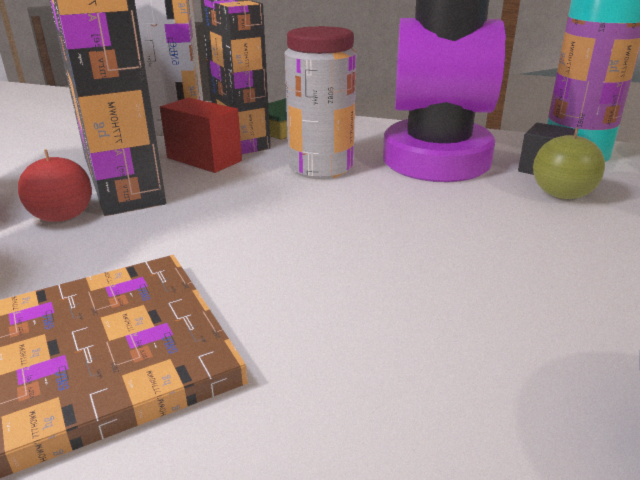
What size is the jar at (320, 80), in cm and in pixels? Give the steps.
Physical size ≈ 15.2 cm
Edge pixels: (320, 26), (320, 178)
Size in the image = 178 − 26 = 152 px
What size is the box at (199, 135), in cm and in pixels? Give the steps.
Physical size ≈ 8.8 cm
Edge pixels: (164, 138), (239, 132)
Size in the image = √((239 − 164)² + (138 − 132)²) = 75 px
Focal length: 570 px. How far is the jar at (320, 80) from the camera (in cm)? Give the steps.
Depth = focal length × physical size ÷ size in the image = 570 × 15.2 ÷ 152 = 57.0 cm
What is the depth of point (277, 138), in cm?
71.6
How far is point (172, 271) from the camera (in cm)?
42.2
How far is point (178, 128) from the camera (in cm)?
62.6
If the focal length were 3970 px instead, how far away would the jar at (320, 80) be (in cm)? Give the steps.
Depth = focal length × physical size ÷ size in the image = 3970 × 15.2 ÷ 152 = 397.0 cm
